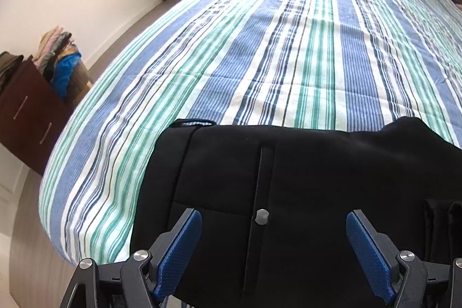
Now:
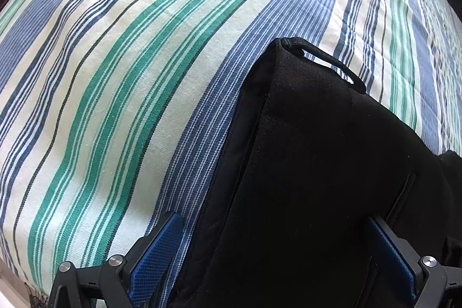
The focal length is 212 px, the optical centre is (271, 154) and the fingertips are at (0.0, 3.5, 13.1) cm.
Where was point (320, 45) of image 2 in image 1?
[228, 108]
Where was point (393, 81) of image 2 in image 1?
[301, 98]
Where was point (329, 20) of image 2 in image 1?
[237, 87]
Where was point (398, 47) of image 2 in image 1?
[313, 67]
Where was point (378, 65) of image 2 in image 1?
[284, 94]
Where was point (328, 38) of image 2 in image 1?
[235, 100]
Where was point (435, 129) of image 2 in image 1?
[375, 109]
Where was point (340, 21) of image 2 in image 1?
[250, 81]
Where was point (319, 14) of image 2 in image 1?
[229, 87]
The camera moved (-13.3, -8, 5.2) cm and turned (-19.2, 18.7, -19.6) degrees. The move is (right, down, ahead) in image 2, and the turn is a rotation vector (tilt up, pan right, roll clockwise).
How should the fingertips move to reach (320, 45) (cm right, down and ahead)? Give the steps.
Same point in image 1: (228, 108)
Lens distortion: large, but it mostly cancels out here
Without the rotation = (228, 108) rotated by (19.2, -18.7, 19.6) degrees = (173, -18)
Parallax in x = 173 - 320 = -147 px
Pixels from centre = 173 - 271 = -98 px
Depth = (focal length * move right - pixels from centre * move ahead) / parallax = (212 * (-13.3) - (-98) * 5.2) / (-147) = (-2819.6 - (-509.6)) / (-147) = -2310 / (-147) = 15.7 cm
Right of the camera: about 4.0 cm
Down from the camera: about -9.1 cm
Offset = (right, down, depth) - fingertips = (4.0, -9.1, 15.7) - (0.0, 3.5, 13.1) = (4.0, -12.6, 2.6) cm
Would the fingertips close on that exact spot? no
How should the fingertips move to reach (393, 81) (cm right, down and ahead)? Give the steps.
Same point in image 1: (301, 98)
Lens distortion: too large to triangulate
Depth: about 18.7 cm
Right of the camera: about 12.7 cm
Down from the camera: about -7.7 cm
Offset = (right, down, depth) - fingertips = (12.7, -7.7, 18.7) - (0.0, 3.5, 13.1) = (12.7, -11.2, 5.6) cm
Would the fingertips close on that exact spot? no
